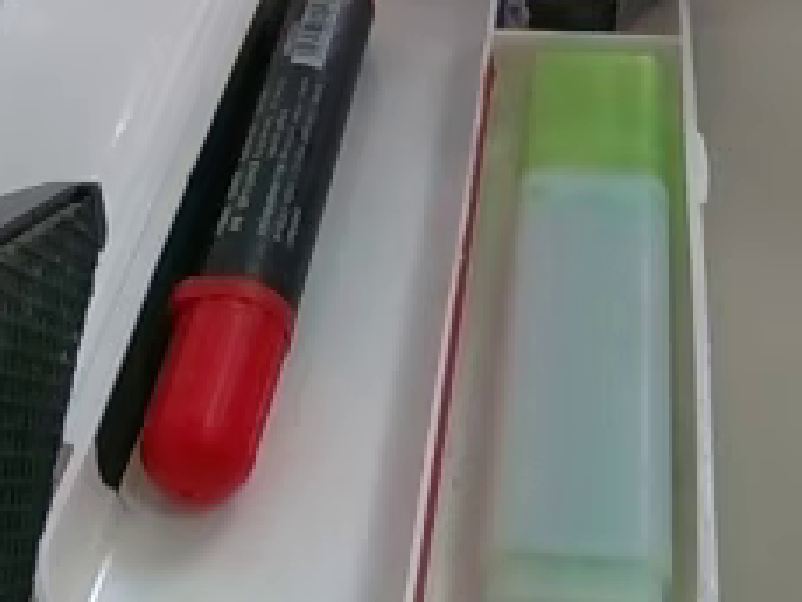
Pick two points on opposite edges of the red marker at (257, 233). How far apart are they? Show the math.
Real size ≈ 1.6 cm
Opposite edges: (219, 223), (314, 248)
Size in pixels = sqrt((314 - 219)^2 + (248 - 223)^2) = 98 px
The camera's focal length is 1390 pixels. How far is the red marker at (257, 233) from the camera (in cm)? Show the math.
Depth = focal length * real size / size in pixels = 1390 * 1.6 / 98 = 22.7 cm
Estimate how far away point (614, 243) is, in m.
0.223
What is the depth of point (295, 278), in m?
0.220
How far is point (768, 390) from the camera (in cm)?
21.2
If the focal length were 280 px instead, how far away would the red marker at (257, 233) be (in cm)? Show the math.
Depth = focal length * real size / size in pixels = 280 * 1.6 / 98 = 4.6 cm
